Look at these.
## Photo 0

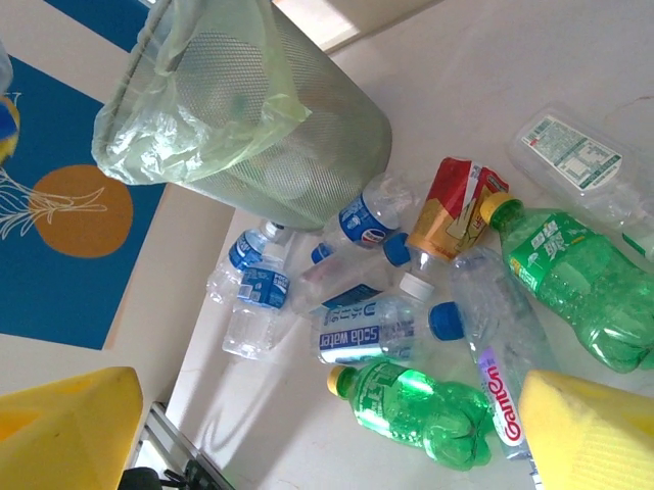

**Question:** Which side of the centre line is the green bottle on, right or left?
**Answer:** right

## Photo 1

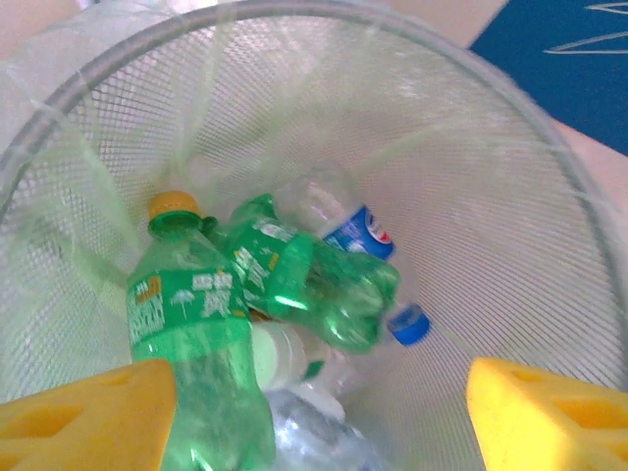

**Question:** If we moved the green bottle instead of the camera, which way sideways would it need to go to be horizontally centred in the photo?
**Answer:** right

